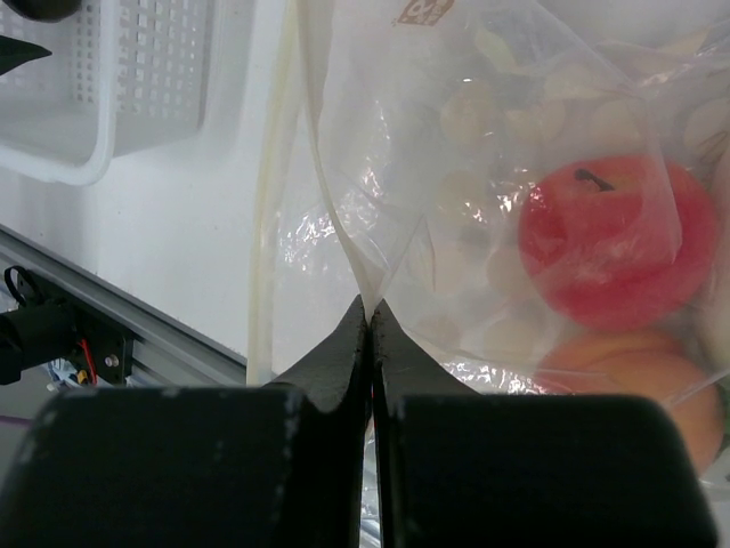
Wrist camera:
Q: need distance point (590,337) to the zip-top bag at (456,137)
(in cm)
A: 13.8 centimeters.
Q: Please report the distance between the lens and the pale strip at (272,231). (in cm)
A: 34.0 centimeters.
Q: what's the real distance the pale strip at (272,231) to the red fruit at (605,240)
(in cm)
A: 22.6 centimeters.
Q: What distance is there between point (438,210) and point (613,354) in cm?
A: 12.9 centimeters.
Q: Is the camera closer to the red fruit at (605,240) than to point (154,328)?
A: Yes.
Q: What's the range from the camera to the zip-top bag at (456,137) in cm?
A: 26.5 centimeters.
